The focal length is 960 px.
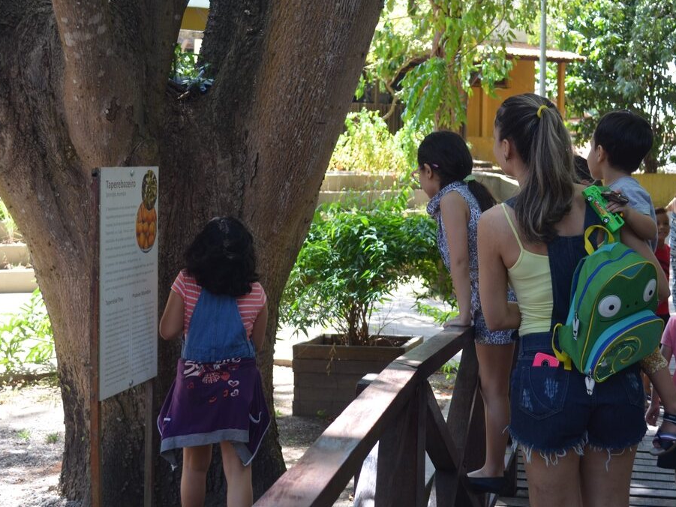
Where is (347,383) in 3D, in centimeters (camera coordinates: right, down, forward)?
(8, 106, 778)

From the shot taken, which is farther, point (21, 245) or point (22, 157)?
point (21, 245)

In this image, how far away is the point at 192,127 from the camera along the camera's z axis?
207 inches

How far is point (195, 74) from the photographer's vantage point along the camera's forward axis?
5501 mm

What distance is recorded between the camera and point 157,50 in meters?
5.14

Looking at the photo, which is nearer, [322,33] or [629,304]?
[629,304]

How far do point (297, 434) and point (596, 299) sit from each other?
476 centimetres

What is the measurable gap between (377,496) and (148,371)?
69.6 inches

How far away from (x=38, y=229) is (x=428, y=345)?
2.43 meters

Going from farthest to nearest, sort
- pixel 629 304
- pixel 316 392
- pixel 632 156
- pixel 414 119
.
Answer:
pixel 414 119, pixel 316 392, pixel 632 156, pixel 629 304

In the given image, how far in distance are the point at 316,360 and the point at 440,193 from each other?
365cm

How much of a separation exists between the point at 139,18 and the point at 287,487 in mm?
3555

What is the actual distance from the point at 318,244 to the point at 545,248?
190 inches

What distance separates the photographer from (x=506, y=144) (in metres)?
3.25

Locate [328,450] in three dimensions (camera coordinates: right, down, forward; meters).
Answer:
(-0.02, 0.47, 2.30)

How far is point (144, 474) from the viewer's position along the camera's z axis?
16.2 feet

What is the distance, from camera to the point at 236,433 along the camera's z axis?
176 inches

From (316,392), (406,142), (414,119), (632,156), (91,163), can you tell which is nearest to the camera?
(632,156)

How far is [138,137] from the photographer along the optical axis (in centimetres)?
476

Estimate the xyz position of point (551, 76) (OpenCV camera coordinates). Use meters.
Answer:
(6.61, -5.46, 29.40)

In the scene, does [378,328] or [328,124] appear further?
[378,328]

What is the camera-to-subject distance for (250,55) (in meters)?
5.25

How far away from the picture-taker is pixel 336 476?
2.13 metres
